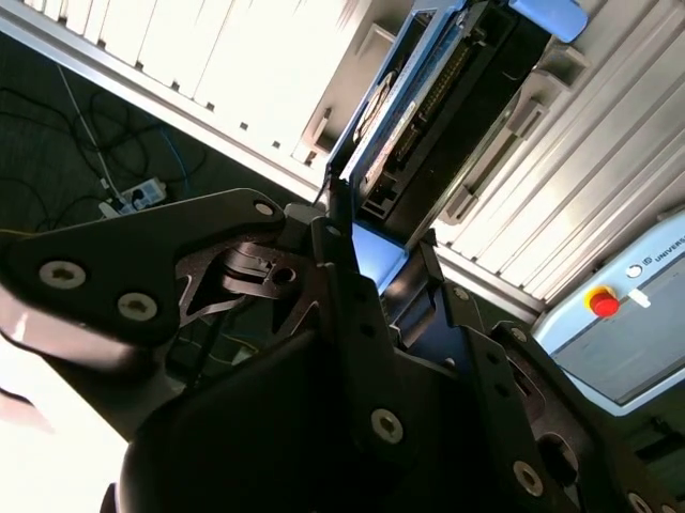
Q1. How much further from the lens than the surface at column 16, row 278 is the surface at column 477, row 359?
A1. 3.0 cm

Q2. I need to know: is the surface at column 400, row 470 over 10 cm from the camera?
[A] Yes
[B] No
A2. [B]

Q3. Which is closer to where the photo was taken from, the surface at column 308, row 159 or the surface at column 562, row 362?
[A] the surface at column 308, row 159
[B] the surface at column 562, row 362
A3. [A]

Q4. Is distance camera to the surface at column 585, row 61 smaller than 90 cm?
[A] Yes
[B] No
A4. [A]

